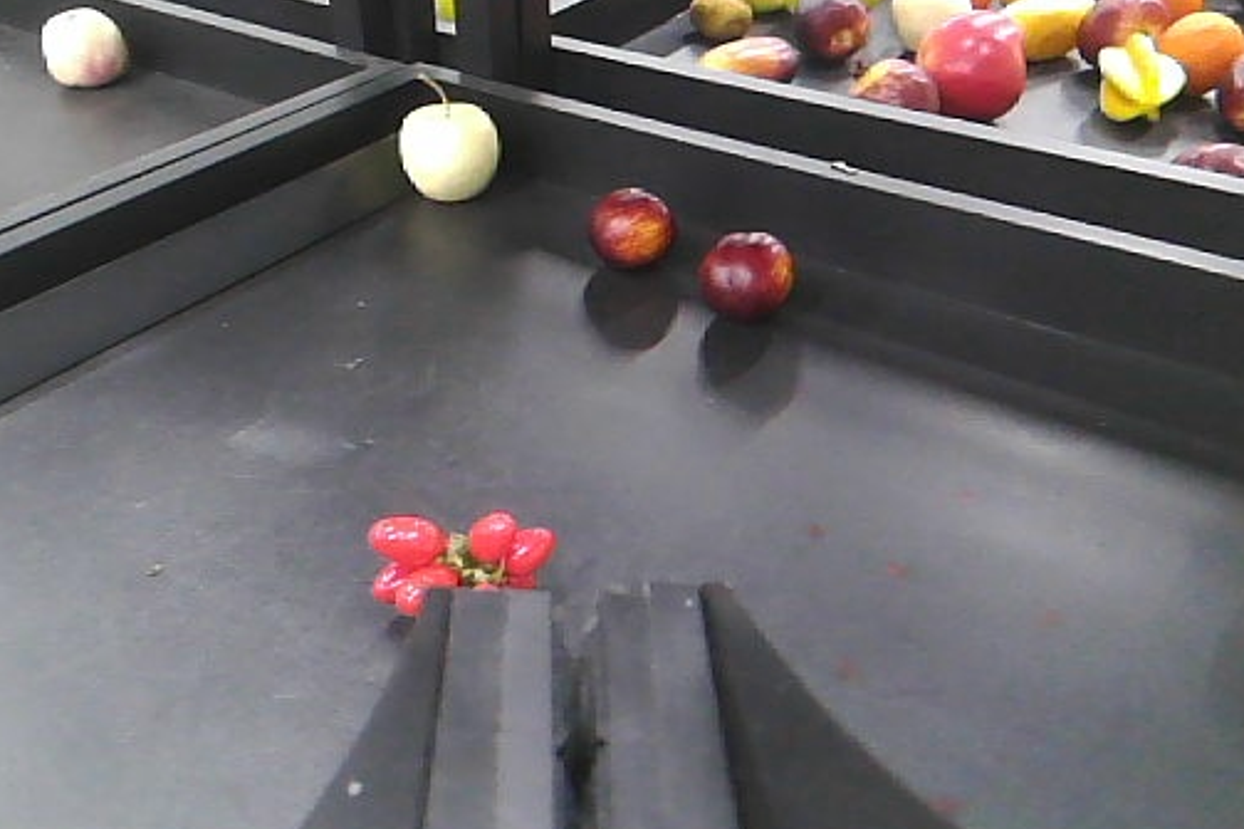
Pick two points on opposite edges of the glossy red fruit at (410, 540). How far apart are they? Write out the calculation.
Real size ≈ 3.7 cm
Endpoints: (372, 527), (442, 551)
Apparent size = √((442 − 372)² + (551 − 527)²) = 74 px
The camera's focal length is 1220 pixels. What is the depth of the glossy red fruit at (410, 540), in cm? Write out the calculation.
Distance = focal length × real size / apparent size = 1220 × 3.7 / 74 = 61.0 cm
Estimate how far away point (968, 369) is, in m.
0.782
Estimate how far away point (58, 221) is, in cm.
82.6
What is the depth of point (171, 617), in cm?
60.6
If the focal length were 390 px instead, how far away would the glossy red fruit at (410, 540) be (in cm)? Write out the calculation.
Distance = focal length × real size / apparent size = 390 × 3.7 / 74 = 19.5 cm
